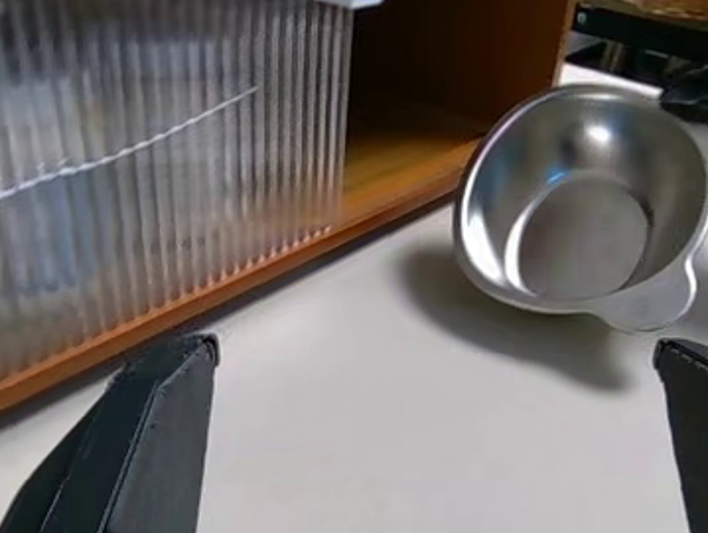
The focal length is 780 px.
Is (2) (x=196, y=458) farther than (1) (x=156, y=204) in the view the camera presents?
No

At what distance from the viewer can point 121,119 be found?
28.1cm

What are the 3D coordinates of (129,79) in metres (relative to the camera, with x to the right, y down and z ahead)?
(-0.078, -0.064, 0.278)

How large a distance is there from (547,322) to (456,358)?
0.185 feet

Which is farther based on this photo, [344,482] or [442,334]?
[442,334]

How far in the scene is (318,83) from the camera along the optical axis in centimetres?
35.1

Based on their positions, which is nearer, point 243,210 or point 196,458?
point 196,458

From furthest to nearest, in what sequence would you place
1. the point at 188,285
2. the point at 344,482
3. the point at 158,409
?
the point at 188,285 > the point at 344,482 > the point at 158,409

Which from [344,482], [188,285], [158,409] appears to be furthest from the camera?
[188,285]

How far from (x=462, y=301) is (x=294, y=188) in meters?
0.095

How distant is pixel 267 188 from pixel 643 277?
173mm

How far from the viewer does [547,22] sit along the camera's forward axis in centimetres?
50.4

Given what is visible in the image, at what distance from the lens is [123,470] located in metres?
0.073

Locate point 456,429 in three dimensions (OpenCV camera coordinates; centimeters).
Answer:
(3.8, 6.1, 28.7)

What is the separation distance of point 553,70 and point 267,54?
256 mm

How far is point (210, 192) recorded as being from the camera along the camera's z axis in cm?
32.3

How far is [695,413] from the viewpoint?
3.84 inches

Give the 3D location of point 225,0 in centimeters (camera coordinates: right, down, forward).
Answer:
(-4.8, -9.9, 29.9)

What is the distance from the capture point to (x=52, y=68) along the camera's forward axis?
0.255 m

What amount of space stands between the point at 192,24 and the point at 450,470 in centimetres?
18.6

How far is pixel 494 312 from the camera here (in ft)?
1.189

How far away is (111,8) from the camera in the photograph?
264mm

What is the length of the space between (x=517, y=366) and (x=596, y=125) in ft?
0.478
